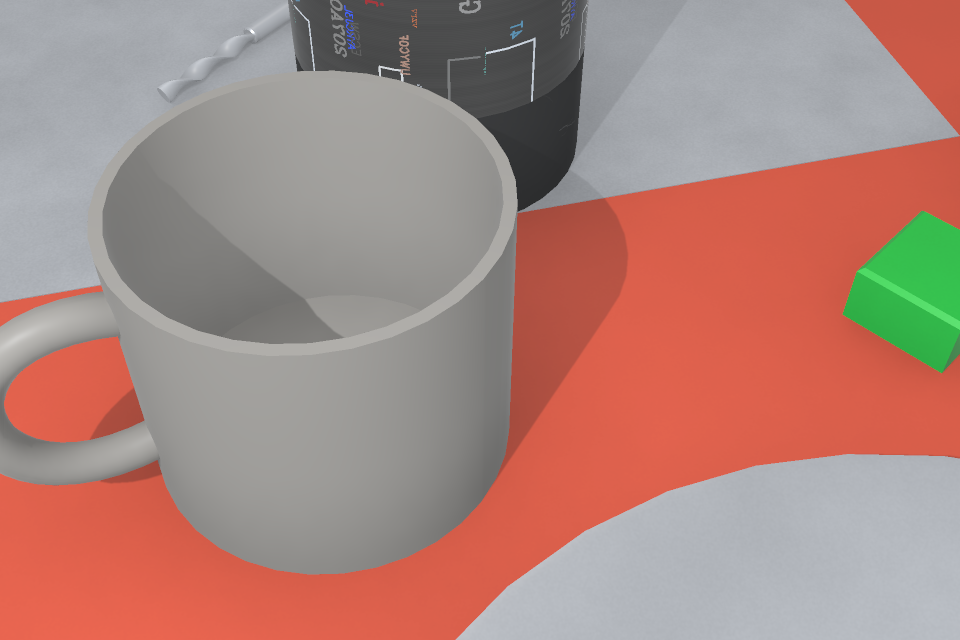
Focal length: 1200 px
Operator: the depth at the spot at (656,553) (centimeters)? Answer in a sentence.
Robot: That's 26.5 centimeters.
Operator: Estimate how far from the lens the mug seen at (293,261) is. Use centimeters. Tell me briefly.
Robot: Maybe 32.5 centimeters.
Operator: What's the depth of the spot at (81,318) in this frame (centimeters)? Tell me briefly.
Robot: Estimated at 24.4 centimeters.
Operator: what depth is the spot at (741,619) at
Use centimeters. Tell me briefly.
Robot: 26.1 centimeters, roughly.
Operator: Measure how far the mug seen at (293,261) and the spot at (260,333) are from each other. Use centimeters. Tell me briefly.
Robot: Around 2.2 centimeters.
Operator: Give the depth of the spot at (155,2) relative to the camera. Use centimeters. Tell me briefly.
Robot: About 44.5 centimeters from the camera.
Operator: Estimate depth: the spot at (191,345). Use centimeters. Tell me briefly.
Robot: Looks like 22.7 centimeters.
